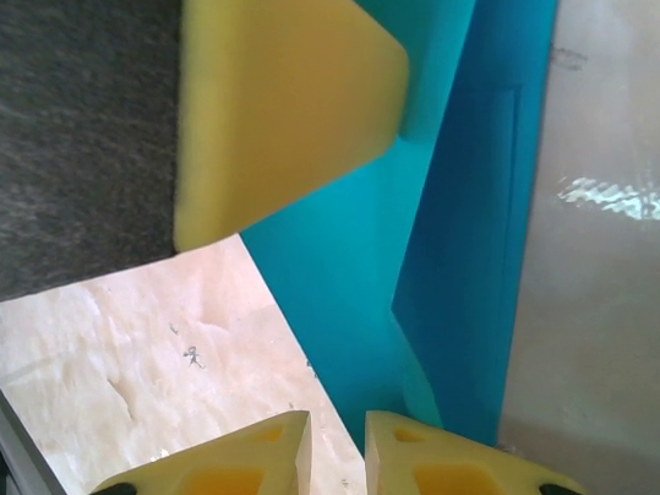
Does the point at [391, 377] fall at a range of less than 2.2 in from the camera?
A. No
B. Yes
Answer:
A
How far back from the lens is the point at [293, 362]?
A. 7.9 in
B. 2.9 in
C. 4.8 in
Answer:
C
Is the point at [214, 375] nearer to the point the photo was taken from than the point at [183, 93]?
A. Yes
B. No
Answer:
B
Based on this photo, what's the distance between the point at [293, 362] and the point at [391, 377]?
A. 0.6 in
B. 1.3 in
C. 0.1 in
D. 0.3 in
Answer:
B
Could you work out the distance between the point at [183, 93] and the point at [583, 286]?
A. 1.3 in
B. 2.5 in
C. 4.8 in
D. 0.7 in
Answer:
B
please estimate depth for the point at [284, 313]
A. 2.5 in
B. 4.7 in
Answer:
B
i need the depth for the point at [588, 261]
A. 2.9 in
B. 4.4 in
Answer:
A
